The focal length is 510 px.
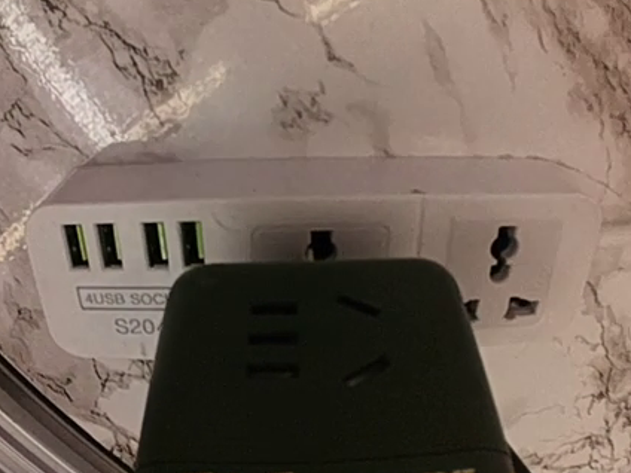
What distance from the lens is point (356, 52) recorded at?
13.6 cm

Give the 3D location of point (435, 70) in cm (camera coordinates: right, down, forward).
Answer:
(3.5, -4.8, 14.0)

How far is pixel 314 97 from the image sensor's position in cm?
14.1

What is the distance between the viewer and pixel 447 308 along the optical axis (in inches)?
3.45

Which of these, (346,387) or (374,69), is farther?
(374,69)

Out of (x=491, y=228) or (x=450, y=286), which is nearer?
(x=450, y=286)

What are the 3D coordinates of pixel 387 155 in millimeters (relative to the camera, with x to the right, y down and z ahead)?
(21, -24, 151)

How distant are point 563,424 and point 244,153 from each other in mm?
188

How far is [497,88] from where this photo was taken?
14.3cm

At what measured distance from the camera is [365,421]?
70 millimetres

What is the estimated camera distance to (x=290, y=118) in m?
0.143

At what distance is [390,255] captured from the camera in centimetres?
13.0

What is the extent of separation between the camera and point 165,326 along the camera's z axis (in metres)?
0.085

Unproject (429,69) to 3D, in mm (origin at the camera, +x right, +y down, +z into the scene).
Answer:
(33, -48, 140)

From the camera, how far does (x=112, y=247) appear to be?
0.413 feet

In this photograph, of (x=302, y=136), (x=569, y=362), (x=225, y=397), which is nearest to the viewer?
(x=225, y=397)

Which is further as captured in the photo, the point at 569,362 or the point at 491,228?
the point at 569,362

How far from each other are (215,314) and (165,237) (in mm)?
45

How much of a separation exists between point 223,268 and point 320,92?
0.068m

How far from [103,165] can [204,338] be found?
0.086 m

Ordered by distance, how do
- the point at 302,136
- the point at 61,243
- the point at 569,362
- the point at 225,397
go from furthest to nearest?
the point at 569,362 → the point at 302,136 → the point at 61,243 → the point at 225,397

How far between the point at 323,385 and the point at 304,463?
13 millimetres

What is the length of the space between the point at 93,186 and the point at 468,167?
10.5 centimetres
